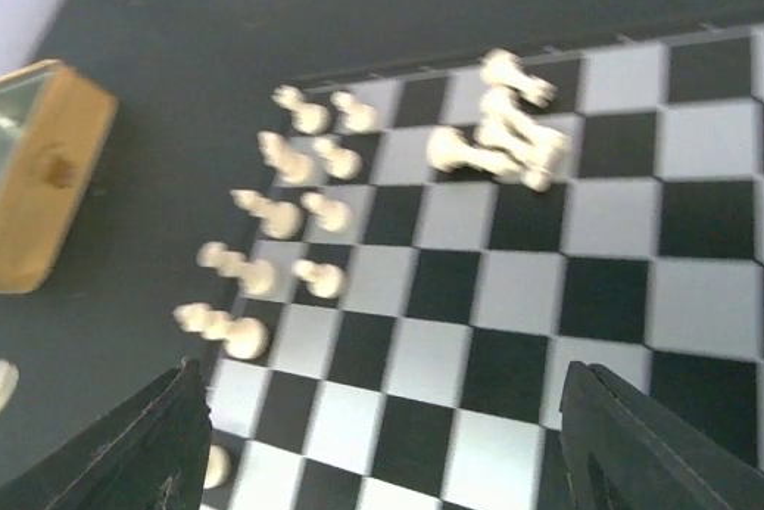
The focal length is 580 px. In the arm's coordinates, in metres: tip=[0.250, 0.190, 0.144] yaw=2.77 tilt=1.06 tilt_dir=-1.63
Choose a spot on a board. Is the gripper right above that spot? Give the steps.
Board: at (679, 255)
Spot straight below the gripper: (564, 461)
Gap right in the picture ≈ 0.049 m
Gap up in the picture ≈ 0.063 m
Picture right, in the arm's axes = (cos(yaw), sin(yaw)) = (cos(2.77), sin(2.77)) = (-0.932, 0.363)
Picture up, in the arm's axes = (-sin(yaw), cos(yaw)) = (-0.363, -0.932)
Move = gap right * picture right + gap up * picture up = 0.049 * (-0.932, 0.363) + 0.063 * (-0.363, -0.932) = (-0.069, -0.041) m
Target = tip + move = (0.250, 0.190) + (-0.069, -0.041) = (0.181, 0.149) m
Length of the move = sqrt((-0.069)^2 + (-0.041)^2) = 0.080 m
Lined up (within 0.02 m)? 0.080 >= 0.02, so no
